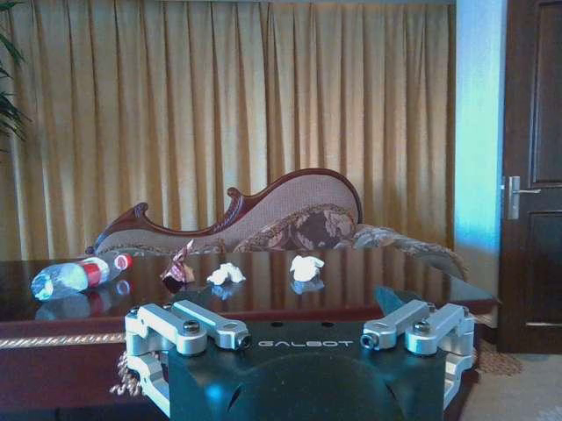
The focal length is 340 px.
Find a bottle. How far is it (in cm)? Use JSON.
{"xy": [59, 281], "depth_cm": 59.9}
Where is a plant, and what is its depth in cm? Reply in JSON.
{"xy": [14, 117], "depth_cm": 211.3}
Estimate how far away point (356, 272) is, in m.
0.756
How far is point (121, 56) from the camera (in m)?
2.516
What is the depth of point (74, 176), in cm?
256.4
